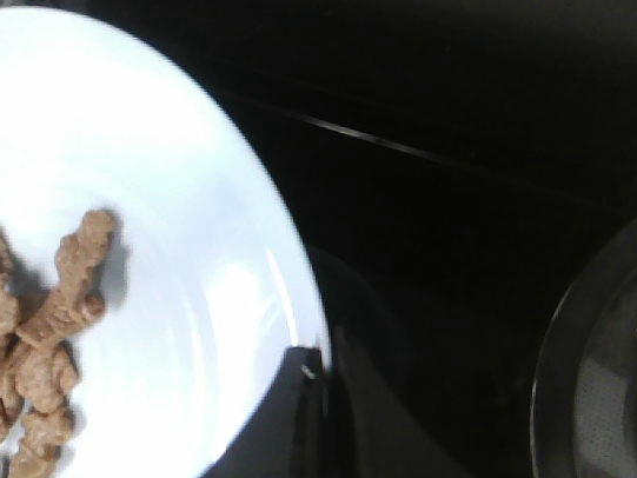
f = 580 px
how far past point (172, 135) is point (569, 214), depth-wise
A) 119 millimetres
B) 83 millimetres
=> B
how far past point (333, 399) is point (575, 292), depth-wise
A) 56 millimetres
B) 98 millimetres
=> B
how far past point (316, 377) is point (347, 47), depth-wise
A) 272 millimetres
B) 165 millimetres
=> B
